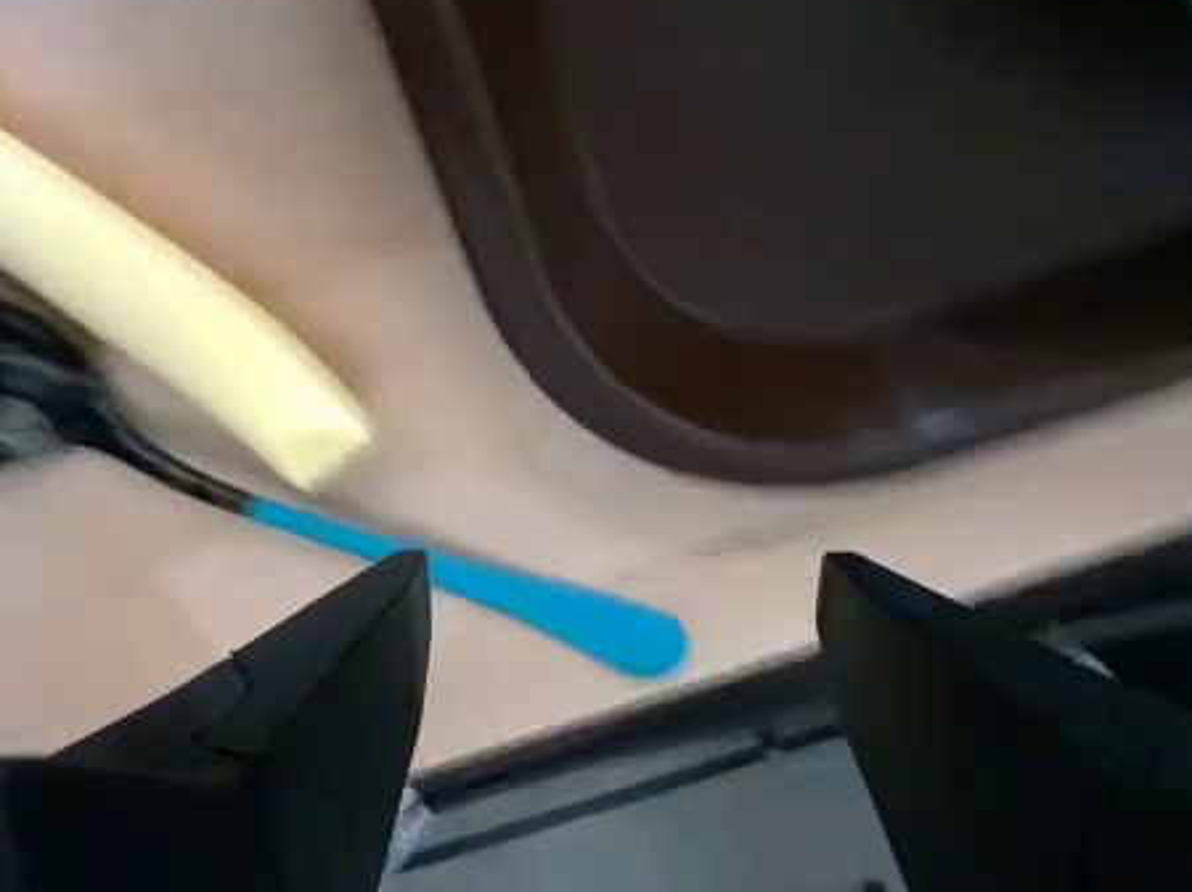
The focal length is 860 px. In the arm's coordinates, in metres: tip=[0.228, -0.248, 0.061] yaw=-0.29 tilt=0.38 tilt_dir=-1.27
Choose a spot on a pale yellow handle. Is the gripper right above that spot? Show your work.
Pale yellow handle: at (51, 239)
Going straight down, the gripper lands at: (563, 409)
Gap right in the picture ≈ -0.073 m
Gap up in the picture ≈ 0.029 m
Picture right, in the arm's axes = (cos(yaw), sin(yaw)) = (cos(-0.29), sin(-0.29)) = (0.958, -0.286)
Picture up, in the arm's axes = (-sin(yaw), cos(yaw)) = (0.286, 0.958)
Move = gap right × picture right + gap up × picture up = -0.073 × (0.958, -0.286) + 0.029 × (0.286, 0.958) = (-0.062, 0.049) m
Target = tip + move = (0.228, -0.248) + (-0.062, 0.049) = (0.166, -0.199) m
Length of the move = √((-0.062)² + 0.049²) = 0.079 m
Lined up (within 0.02 m)? 0.079 ≥ 0.02, so no
